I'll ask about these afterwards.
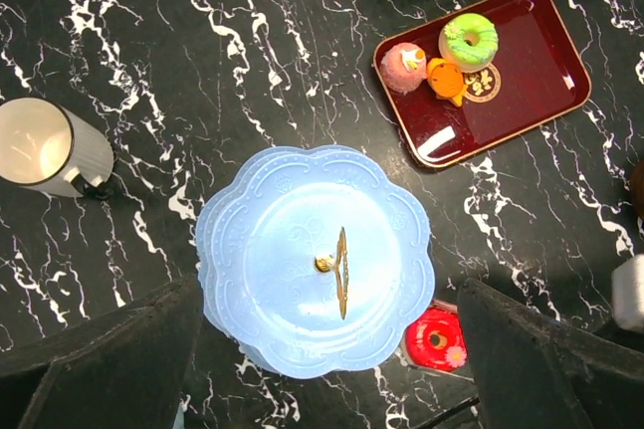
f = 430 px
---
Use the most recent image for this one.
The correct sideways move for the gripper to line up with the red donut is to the right.
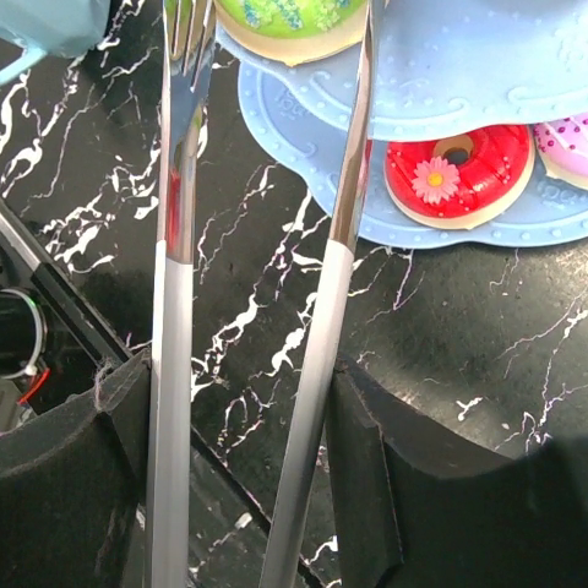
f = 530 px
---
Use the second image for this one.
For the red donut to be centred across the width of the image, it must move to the left.
